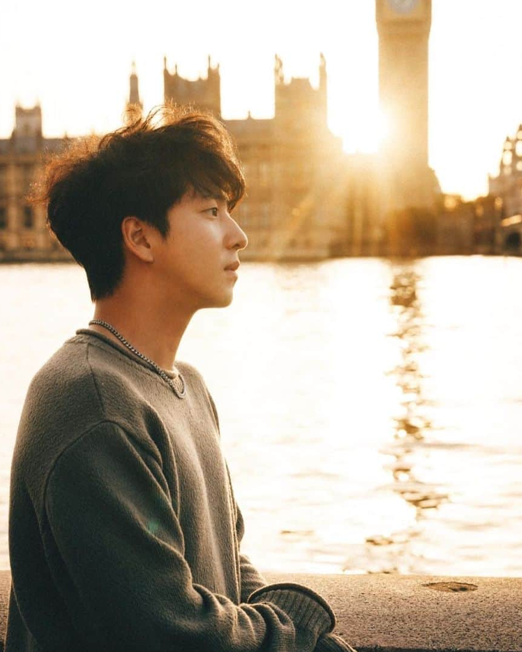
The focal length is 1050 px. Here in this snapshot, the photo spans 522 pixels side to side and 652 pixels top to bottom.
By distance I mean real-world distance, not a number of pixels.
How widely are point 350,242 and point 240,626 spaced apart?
78950 mm

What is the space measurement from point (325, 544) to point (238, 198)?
3459 millimetres

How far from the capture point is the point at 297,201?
7502 cm

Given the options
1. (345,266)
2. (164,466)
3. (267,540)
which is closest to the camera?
(164,466)

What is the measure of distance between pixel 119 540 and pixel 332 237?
7474 cm

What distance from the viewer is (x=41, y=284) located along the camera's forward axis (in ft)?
115

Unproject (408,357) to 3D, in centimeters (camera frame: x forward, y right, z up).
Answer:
(1279, 180, -38)

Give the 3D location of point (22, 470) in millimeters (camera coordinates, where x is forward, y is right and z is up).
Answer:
(1336, -302, -183)

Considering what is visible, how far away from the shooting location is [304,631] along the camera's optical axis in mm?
1484

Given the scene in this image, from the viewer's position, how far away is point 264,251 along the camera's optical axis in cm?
7093

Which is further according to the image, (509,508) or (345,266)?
(345,266)

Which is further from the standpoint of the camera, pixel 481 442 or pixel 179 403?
pixel 481 442

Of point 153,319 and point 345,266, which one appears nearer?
point 153,319

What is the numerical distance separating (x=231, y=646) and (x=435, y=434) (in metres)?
6.55

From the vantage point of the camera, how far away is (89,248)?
1.54m

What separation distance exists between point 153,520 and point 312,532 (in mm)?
3866

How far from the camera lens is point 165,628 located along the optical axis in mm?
1276

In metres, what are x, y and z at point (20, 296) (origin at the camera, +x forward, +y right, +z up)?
(27.36, -6.24, 0.76)

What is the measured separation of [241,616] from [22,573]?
0.29m

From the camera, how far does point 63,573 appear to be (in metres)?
1.33

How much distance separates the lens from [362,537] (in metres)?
4.97

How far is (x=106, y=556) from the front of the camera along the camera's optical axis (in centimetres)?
125

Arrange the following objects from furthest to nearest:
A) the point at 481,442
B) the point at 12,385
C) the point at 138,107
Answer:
the point at 12,385 > the point at 481,442 > the point at 138,107
